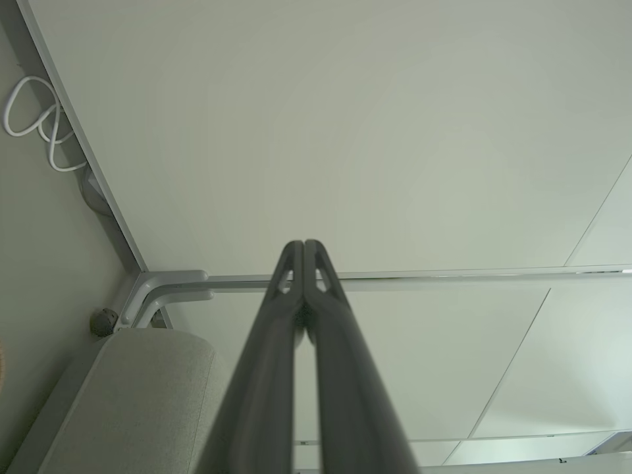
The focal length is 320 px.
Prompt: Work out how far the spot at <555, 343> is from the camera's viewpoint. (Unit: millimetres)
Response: about 1066 millimetres

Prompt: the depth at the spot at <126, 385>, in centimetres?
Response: about 59.1 centimetres

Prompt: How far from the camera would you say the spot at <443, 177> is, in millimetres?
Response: about 703 millimetres

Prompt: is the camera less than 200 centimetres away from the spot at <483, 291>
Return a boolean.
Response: true

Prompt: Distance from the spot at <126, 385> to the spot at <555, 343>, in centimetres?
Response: about 124.7 centimetres

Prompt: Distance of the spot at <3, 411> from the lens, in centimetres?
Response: about 51.2 centimetres

